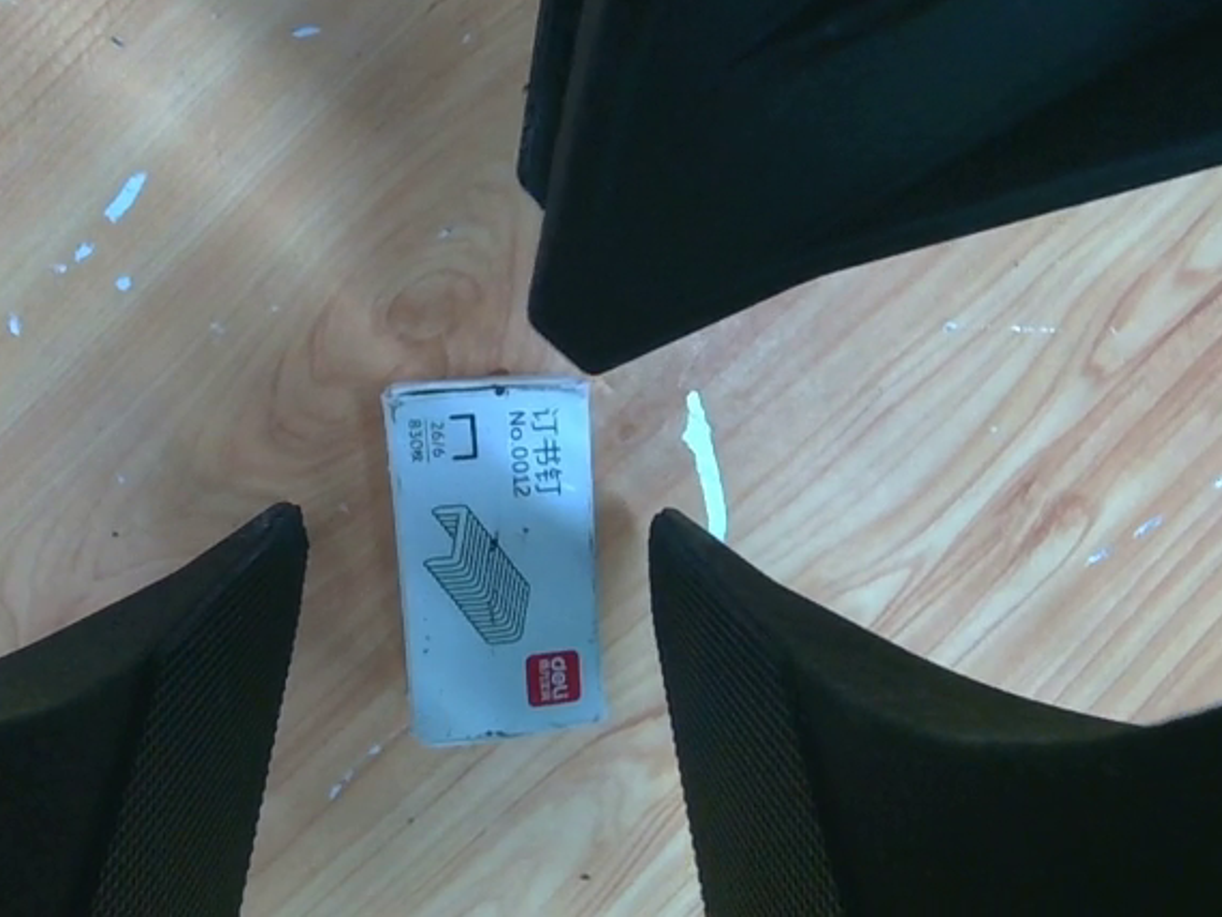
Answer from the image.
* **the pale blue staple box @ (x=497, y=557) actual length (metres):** 0.055
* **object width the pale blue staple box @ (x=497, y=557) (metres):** 0.030
